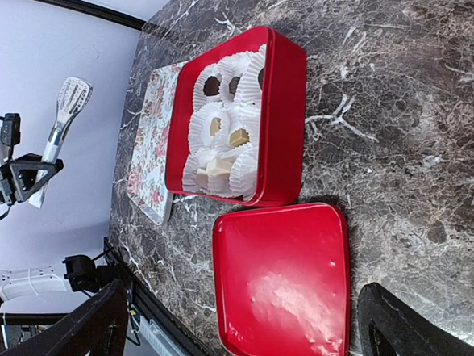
how far r the fingers from the red lid at [282, 258]
I need it in centimeters. Leave out the unit.

19.2

Break down the path from the hand to the red box at [284, 97] into its three gripper-frame parts. I need it in centimeters. Leave out the unit. Use signs: + is right and up and forward.

+4.0, +3.3, +19.8

